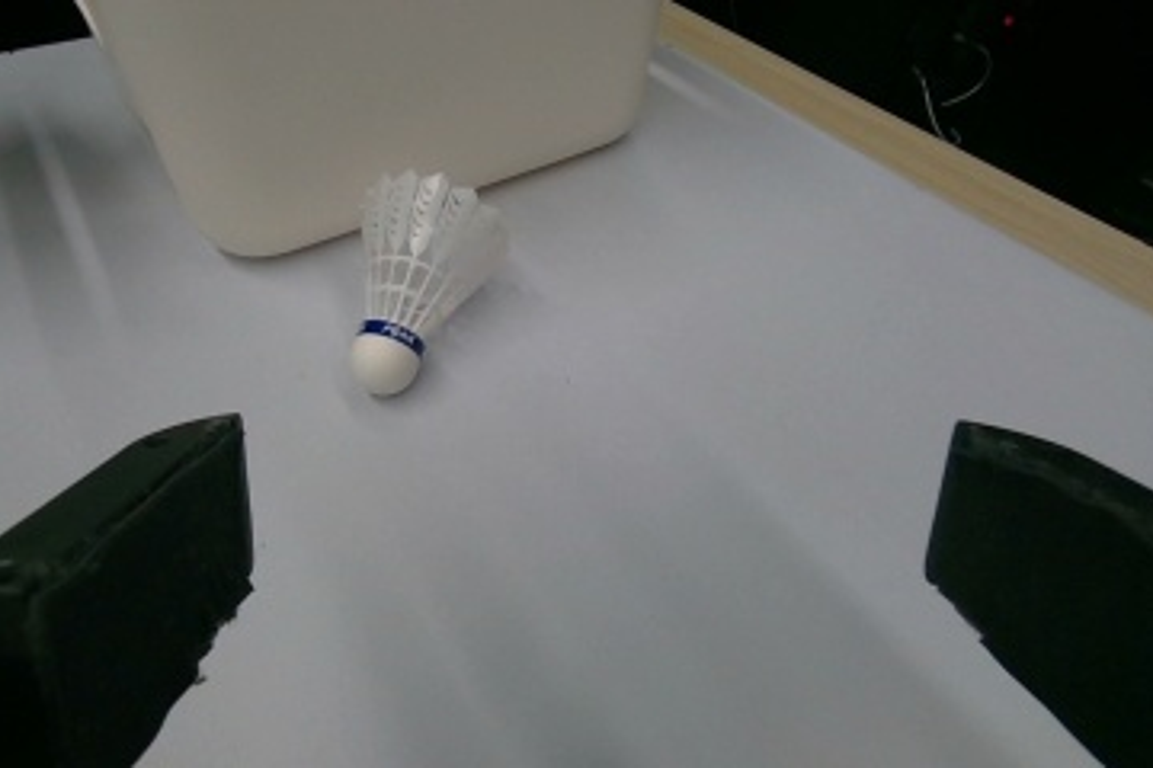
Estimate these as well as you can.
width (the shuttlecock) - 0.043 meters
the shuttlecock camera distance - 0.261 meters
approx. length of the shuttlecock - 0.076 meters
